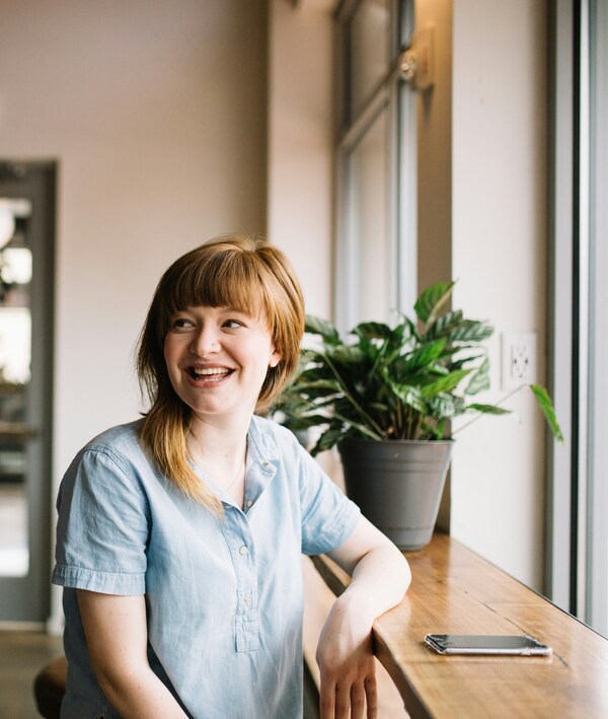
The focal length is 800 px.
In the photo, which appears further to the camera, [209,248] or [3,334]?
[3,334]

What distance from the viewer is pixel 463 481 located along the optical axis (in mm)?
1826

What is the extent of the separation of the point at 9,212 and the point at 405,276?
237 centimetres

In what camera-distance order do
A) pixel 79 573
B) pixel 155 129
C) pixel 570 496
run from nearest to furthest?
pixel 79 573, pixel 570 496, pixel 155 129

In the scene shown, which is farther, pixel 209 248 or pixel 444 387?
pixel 444 387

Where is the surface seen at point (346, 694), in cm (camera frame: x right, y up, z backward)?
(6, -49, -117)

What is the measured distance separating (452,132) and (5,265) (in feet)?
9.85

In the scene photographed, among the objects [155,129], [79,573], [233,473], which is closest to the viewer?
[79,573]

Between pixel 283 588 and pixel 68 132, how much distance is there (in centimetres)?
334

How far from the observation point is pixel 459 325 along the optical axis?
5.16ft

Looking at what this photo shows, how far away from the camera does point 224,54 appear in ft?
13.5

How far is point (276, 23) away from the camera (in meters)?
3.84

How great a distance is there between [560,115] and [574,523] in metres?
0.91

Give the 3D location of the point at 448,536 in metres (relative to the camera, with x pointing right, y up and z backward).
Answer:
(0.32, -0.40, -1.80)

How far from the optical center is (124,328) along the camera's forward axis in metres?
4.05

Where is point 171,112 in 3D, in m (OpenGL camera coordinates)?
(-0.67, 1.26, -4.09)

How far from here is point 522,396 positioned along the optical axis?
6.00 feet

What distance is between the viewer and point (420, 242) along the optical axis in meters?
2.01

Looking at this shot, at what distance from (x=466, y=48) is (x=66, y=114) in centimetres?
277

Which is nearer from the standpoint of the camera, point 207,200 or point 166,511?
point 166,511

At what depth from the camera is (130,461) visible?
1.17 m

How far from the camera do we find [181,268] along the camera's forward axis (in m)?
1.24

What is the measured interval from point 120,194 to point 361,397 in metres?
2.77
